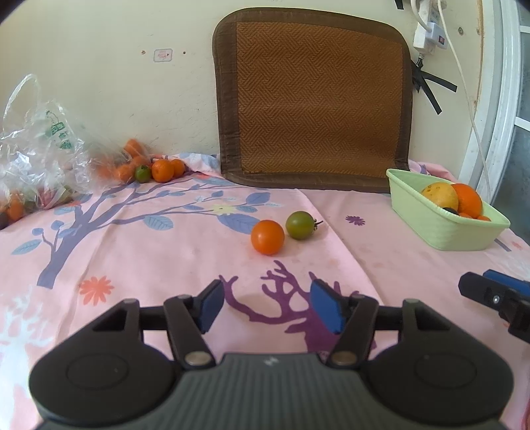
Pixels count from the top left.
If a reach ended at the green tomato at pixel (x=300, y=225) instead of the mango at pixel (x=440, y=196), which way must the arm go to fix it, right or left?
right

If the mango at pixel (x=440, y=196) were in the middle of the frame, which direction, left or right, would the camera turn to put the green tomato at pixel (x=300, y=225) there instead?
left

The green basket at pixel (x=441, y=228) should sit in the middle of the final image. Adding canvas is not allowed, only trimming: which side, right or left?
left

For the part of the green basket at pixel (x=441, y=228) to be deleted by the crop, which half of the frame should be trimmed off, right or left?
right

